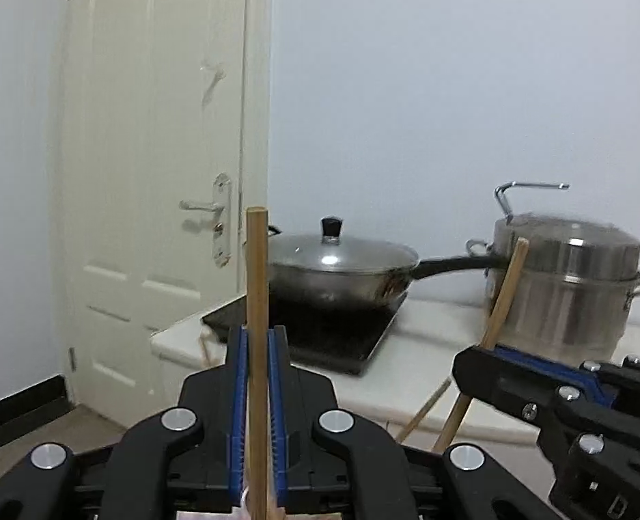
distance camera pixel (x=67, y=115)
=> Estimated at 51.2 in.
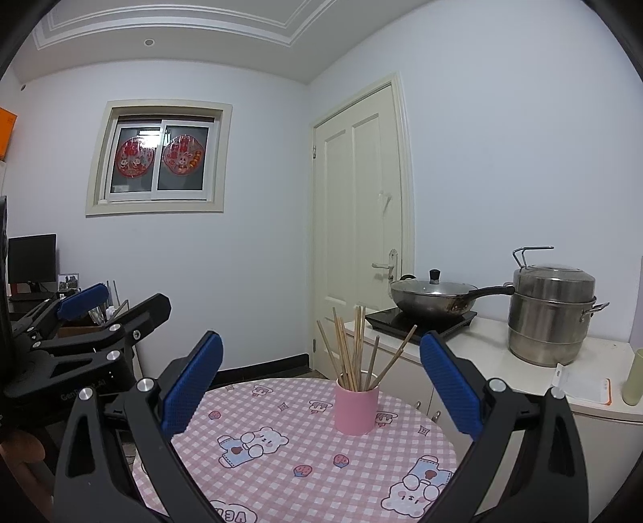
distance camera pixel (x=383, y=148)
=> Estimated at 49.8 in.
